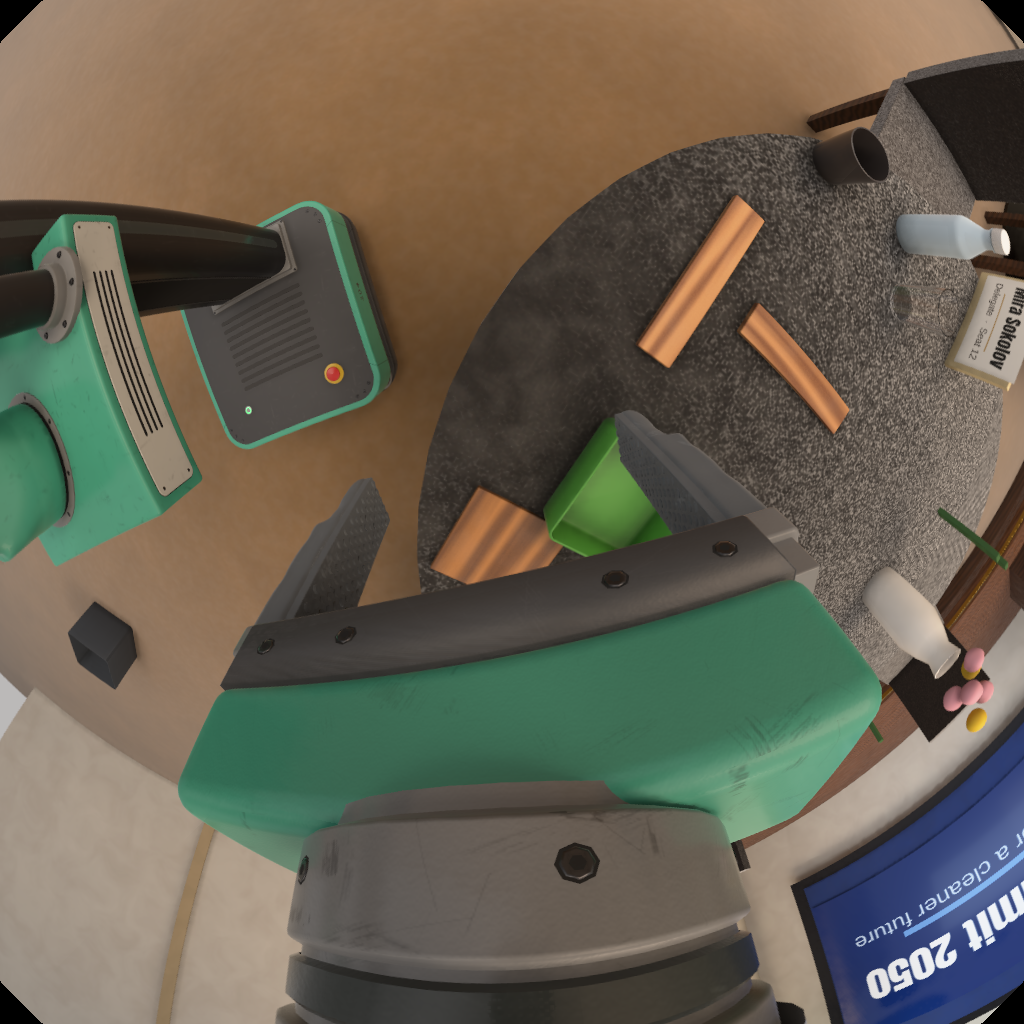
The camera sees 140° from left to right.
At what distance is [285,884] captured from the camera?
256.2 cm

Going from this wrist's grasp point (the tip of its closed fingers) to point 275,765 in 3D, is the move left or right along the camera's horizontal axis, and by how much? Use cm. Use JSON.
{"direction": "left", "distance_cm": 2.8}

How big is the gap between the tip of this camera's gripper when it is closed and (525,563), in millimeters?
350

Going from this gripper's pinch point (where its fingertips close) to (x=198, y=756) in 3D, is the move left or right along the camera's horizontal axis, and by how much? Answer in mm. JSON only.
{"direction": "left", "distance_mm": 47}

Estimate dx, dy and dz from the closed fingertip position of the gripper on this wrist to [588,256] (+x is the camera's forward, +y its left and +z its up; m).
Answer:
(0.177, -0.084, 0.237)

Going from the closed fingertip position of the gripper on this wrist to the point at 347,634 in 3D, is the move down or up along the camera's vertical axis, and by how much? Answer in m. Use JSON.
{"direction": "down", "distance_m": 0.042}

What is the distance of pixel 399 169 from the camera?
827 millimetres

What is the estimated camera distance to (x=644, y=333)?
39.4 centimetres

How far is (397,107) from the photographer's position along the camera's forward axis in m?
0.726

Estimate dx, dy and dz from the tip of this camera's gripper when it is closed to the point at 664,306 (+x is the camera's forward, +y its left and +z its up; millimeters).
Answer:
(193, -165, 193)

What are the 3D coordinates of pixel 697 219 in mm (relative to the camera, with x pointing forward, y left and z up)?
(338, -197, 310)

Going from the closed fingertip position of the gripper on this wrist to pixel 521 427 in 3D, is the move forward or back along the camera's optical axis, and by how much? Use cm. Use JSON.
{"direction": "forward", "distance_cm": 26.3}

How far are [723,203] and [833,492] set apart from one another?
1.440 feet

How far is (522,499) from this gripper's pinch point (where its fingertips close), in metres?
0.305

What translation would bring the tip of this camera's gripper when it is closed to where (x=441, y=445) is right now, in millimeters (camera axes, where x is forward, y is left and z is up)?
(268, 71, 54)

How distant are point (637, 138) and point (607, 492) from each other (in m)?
1.083

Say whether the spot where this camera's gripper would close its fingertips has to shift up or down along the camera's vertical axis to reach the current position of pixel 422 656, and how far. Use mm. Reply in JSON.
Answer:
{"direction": "down", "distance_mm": 43}

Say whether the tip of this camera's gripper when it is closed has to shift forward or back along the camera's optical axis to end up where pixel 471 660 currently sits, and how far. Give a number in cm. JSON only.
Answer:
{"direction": "back", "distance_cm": 12.3}

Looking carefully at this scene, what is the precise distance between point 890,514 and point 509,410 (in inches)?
27.48

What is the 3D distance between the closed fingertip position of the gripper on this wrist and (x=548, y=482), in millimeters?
300
